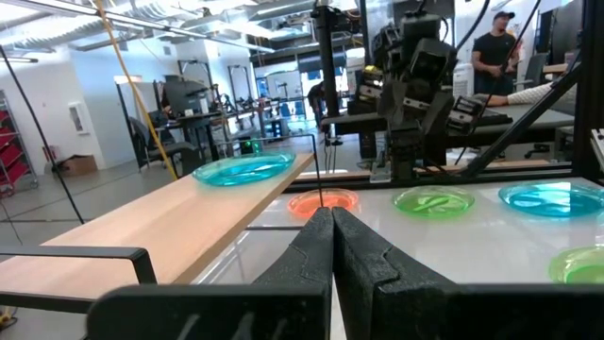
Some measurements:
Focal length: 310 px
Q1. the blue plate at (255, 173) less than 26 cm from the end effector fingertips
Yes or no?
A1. No.

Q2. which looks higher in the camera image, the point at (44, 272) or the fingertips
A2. The fingertips.

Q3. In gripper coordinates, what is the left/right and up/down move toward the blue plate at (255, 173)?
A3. 8.2 cm left and 9.5 cm down.

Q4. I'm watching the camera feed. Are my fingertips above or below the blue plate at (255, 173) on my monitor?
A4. Below.

